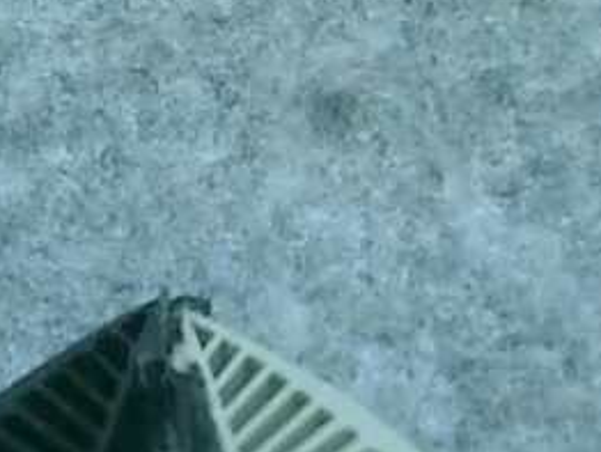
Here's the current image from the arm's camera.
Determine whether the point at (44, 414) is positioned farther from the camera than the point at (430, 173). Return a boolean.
False
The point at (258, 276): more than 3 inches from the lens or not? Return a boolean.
True
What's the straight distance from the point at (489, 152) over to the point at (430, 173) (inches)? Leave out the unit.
0.3
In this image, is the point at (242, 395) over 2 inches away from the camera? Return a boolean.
True
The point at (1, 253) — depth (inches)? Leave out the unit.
5.4
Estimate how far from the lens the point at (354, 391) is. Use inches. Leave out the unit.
5.4
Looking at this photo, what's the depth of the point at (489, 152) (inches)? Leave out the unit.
5.5
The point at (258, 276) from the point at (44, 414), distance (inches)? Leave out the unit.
1.5
